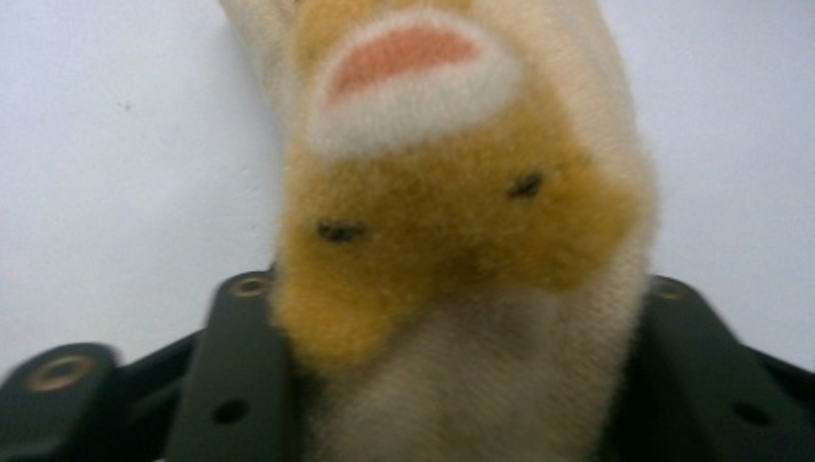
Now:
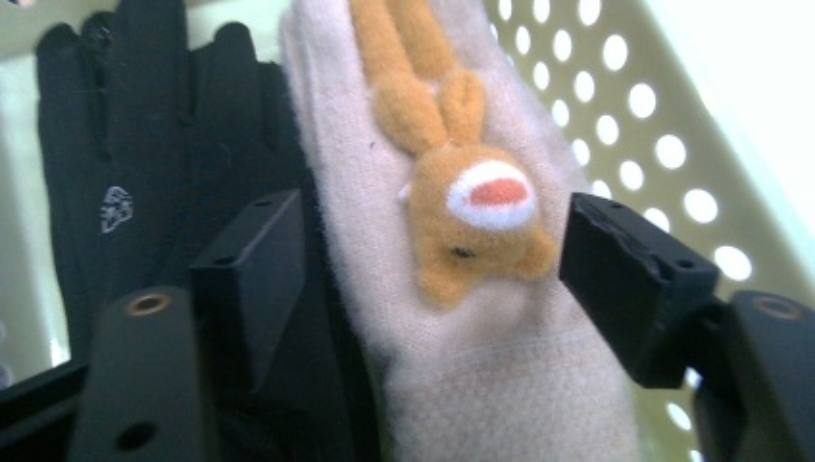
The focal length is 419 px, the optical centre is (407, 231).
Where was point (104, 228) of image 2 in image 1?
out of view
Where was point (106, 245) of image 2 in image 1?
out of view
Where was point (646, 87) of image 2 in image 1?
out of view
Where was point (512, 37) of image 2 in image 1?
out of view
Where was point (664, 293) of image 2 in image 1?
on the gripper
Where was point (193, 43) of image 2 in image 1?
out of view
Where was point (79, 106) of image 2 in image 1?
out of view
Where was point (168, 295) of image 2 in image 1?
on the gripper
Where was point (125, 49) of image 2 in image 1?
out of view
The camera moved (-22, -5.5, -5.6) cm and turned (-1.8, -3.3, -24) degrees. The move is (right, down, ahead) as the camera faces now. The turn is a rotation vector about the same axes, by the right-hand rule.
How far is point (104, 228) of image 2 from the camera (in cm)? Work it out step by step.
Same point in image 1: out of view, so can't triangulate
Depth by eye ≈ 12.7 cm
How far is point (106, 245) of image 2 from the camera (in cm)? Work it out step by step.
Same point in image 1: out of view, so can't triangulate
Depth by eye ≈ 12.6 cm
